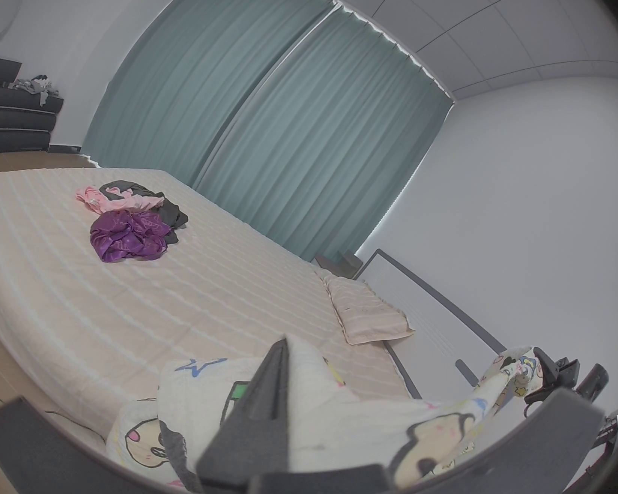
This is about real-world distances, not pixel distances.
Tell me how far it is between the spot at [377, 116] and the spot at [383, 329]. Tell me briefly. Roughly 72.7 in in a straight line.
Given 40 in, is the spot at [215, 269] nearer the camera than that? Yes.
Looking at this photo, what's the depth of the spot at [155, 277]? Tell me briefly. The spot at [155, 277] sits about 18.2 in away.
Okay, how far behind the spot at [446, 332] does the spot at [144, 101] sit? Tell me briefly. It's 14.8 in farther away.
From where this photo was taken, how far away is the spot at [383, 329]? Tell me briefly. Its depth is about 38.5 in.
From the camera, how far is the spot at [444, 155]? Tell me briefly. Depth: 60.5 in.
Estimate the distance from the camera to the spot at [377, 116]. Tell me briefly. About 64.2 in.
